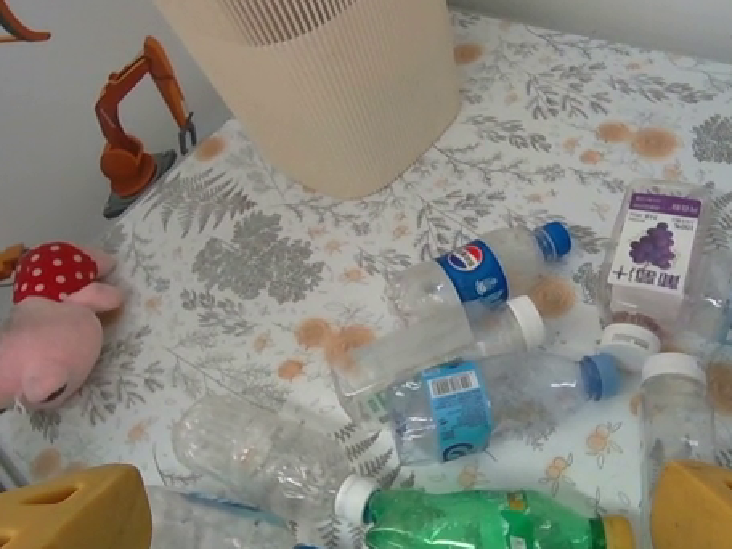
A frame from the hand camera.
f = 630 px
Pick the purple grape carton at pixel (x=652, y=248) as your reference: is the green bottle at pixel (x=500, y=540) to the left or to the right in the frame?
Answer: Left
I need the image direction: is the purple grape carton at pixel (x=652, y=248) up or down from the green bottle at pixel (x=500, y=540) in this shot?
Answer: Up
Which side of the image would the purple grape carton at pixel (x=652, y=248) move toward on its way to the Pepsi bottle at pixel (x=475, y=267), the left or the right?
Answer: Left
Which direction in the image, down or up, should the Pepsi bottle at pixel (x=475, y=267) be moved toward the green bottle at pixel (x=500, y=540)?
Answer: Down
